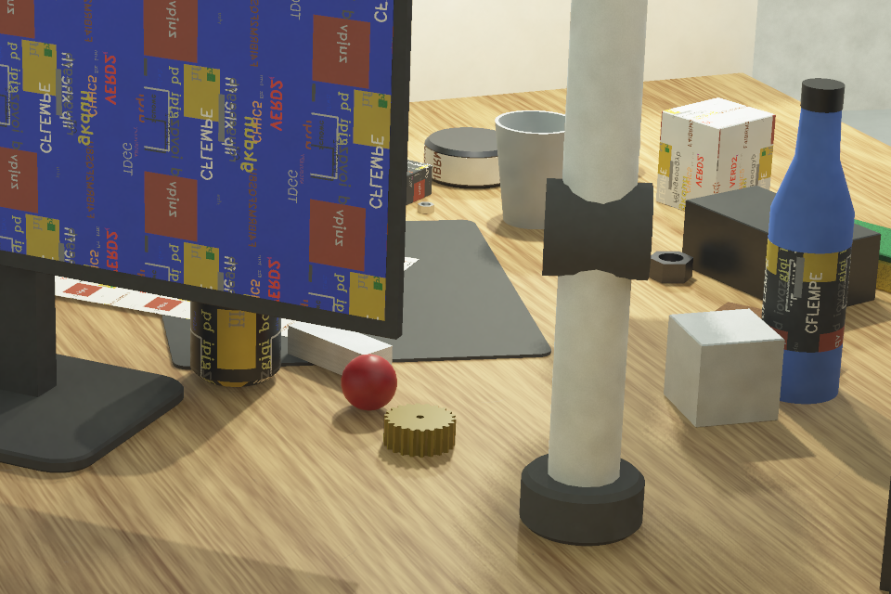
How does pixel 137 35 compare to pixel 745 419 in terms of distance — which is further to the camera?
pixel 745 419

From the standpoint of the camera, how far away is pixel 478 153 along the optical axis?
2.330 m

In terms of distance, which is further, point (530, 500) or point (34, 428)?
point (34, 428)

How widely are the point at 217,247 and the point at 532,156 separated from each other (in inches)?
21.61

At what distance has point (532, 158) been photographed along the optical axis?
7.254 feet

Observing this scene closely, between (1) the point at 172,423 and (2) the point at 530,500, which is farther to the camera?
(1) the point at 172,423

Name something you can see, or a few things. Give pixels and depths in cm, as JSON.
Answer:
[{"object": "can", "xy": [463, 158], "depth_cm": 232.8}, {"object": "gear", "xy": [419, 430], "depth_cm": 176.9}]

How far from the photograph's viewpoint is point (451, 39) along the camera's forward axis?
259.9cm

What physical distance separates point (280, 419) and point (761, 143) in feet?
2.127

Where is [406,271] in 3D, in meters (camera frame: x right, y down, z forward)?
(-0.031, -0.021, 2.120)

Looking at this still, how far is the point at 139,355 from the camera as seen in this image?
6.340 ft

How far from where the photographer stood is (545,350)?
1964mm

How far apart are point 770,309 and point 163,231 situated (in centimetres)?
44.9

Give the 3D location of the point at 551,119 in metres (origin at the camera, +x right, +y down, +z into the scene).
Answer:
(0.092, -0.154, 2.263)

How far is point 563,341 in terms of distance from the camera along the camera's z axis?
1.627 m

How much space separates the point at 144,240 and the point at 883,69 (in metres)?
4.360

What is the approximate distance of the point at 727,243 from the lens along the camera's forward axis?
2.114 m

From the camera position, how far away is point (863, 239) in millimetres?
2072
